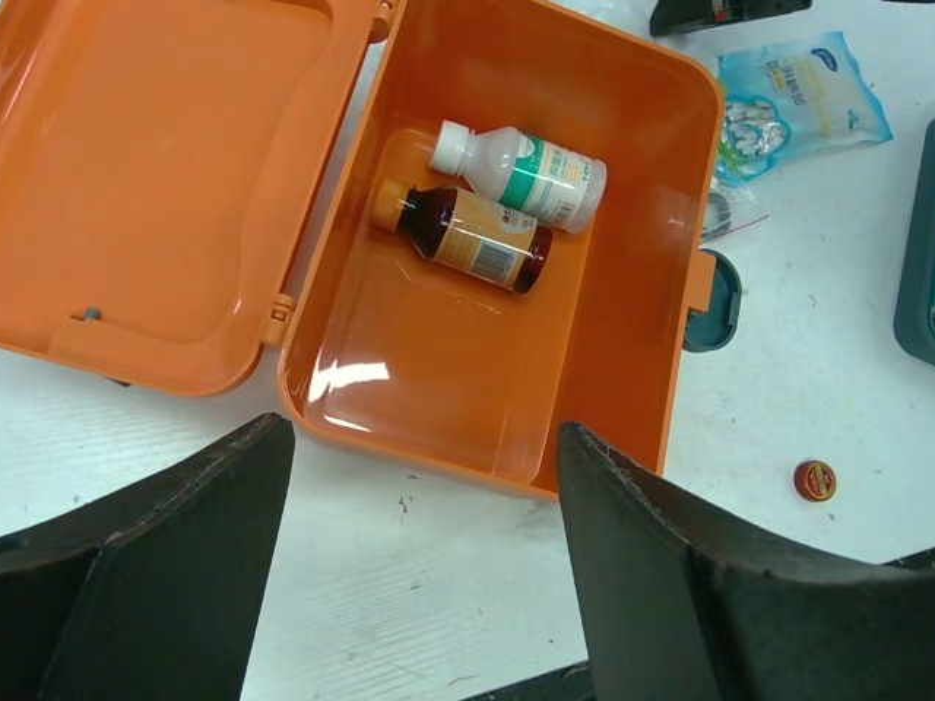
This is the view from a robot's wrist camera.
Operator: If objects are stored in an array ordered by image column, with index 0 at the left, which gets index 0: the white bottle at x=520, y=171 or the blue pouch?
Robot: The white bottle
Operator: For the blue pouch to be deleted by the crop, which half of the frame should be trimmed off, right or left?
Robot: Right
